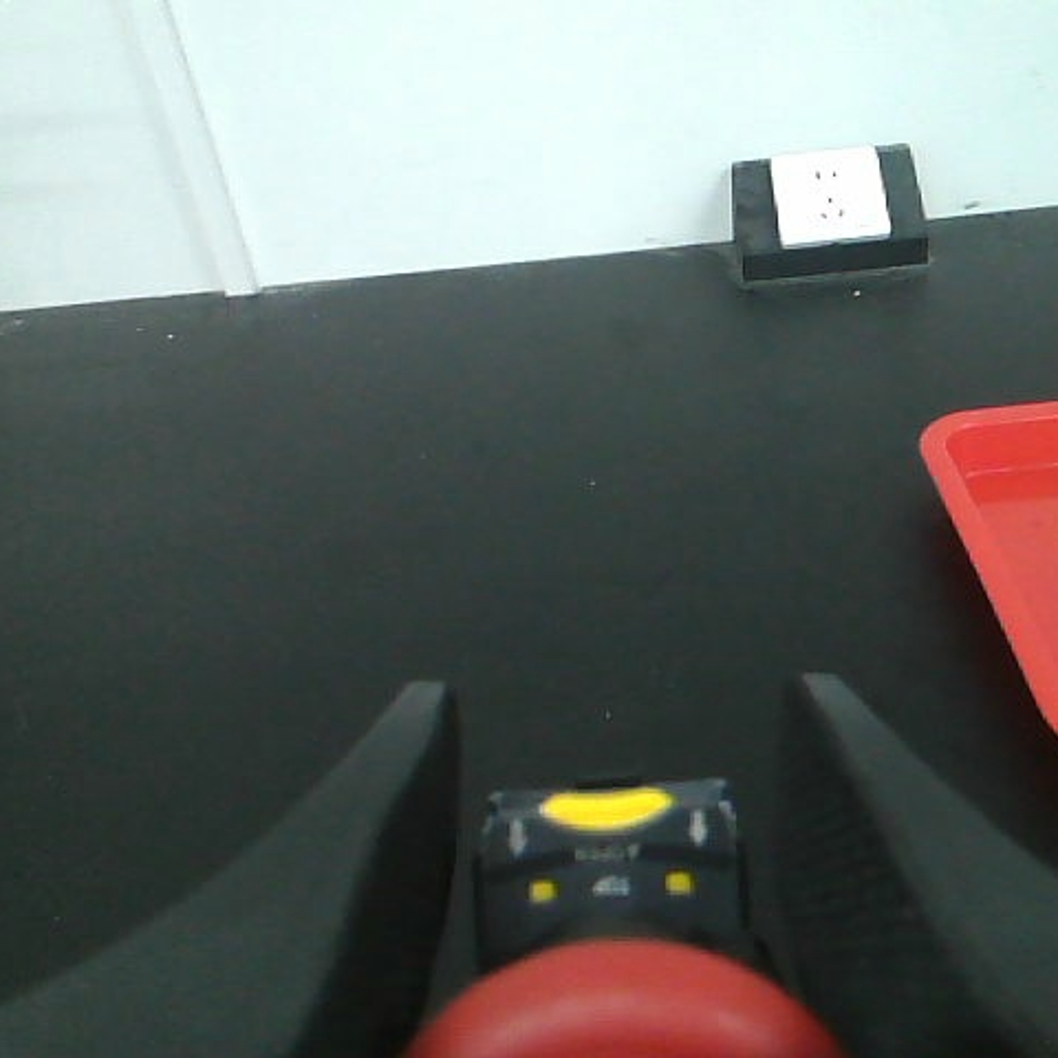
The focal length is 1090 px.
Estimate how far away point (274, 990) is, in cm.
6.4
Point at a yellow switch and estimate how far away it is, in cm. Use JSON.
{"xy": [679, 882], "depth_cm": 9.8}
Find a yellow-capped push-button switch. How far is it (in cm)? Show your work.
Position in the image: (583, 810)
Edges: (543, 814), (668, 807)
Apparent size = sqrt((668 - 543)**2 + (814 - 807)**2) = 125 px
True size ~ 1.2 cm
Depth = focal length * true size / apparent size = 1090 * 1.2 / 125 = 10.5 cm
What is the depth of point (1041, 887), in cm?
8.0
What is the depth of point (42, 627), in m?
0.596
